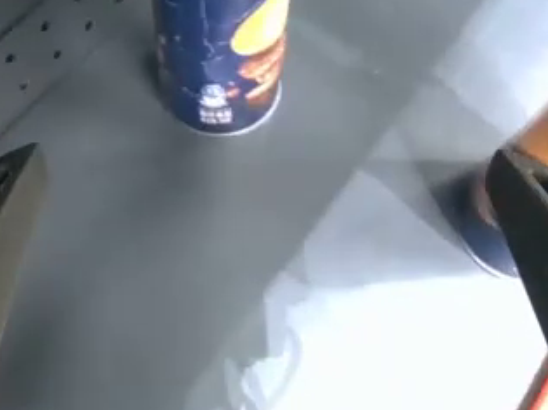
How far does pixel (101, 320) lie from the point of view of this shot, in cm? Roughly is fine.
Estimated at 27 centimeters.
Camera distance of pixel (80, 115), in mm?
That's 302 millimeters.
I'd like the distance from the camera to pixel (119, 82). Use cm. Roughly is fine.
Estimated at 31 centimeters.
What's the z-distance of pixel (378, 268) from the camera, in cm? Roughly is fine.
Estimated at 29 centimeters.
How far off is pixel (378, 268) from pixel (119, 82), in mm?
The distance is about 171 millimeters.
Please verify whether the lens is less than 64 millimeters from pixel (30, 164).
no
